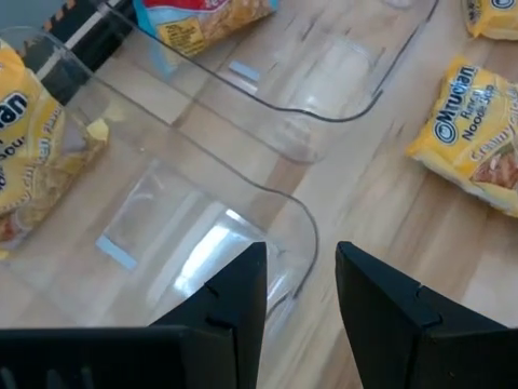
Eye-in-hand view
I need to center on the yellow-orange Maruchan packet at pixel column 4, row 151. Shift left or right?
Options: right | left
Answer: left
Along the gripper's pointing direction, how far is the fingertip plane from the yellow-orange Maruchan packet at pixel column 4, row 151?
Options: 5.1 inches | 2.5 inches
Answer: 5.1 inches
